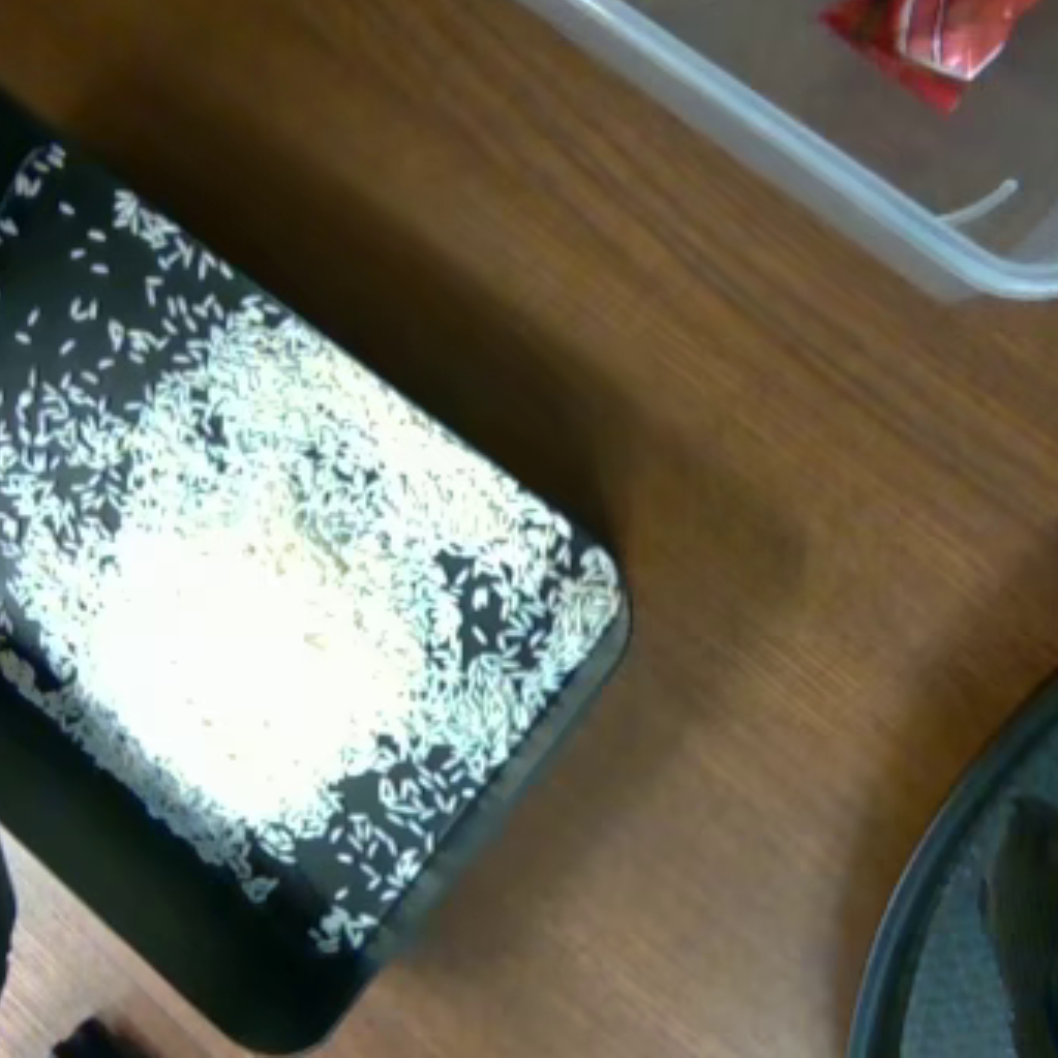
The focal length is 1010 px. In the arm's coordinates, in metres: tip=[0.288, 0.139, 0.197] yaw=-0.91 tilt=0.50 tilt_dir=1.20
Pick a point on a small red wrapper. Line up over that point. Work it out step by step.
Small red wrapper: at (932, 13)
Where the gripper would land: (695, 597)
Offset right in the image ≈ 0.057 m
Offset up in the image ≈ 0.145 m
Image right, in the arm's axes = (cos(yaw), sin(yaw)) = (cos(-0.91), sin(-0.91)) = (0.614, -0.790)
Image up, in the arm's axes = (-sin(yaw), cos(yaw)) = (0.790, 0.614)
Move = offset right * image right + offset up * image up = 0.057 * (0.614, -0.790) + 0.145 * (0.790, 0.614) = (0.150, 0.044) m
Target = tip + move = (0.288, 0.139) + (0.150, 0.044) = (0.438, 0.183) m
Length of the move = sqrt(0.150^2 + 0.044^2) = 0.156 m
Lined up before moving (within 0.02 m)? 0.156 >= 0.02, so no
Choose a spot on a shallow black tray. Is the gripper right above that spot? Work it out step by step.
Shallow black tray: at (271, 991)
Where the gripper would land: (695, 597)
Offset right in the image ≈ -0.125 m
Offset up in the image ≈ -0.125 m
Image right, in the arm's axes = (cos(yaw), sin(yaw)) = (cos(-0.91), sin(-0.91)) = (0.614, -0.790)
Image up, in the arm's axes = (-sin(yaw), cos(yaw)) = (0.790, 0.614)
Move = offset right * image right + offset up * image up = -0.125 * (0.614, -0.790) + (-0.125) * (0.790, 0.614) = (-0.175, 0.022) m
Target = tip + move = (0.288, 0.139) + (-0.175, 0.022) = (0.113, 0.161) m
Length of the move = sqrt((-0.175)^2 + 0.022^2) = 0.176 m
Lined up (within 0.02 m)? 0.176 >= 0.02, so no
